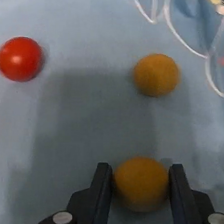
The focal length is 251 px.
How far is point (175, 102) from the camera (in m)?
0.152
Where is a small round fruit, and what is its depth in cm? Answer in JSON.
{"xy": [140, 182], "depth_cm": 10.6}
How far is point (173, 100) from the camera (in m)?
0.153
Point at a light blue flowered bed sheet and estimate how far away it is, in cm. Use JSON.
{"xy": [20, 5], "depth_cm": 17.4}
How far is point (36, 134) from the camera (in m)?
0.133
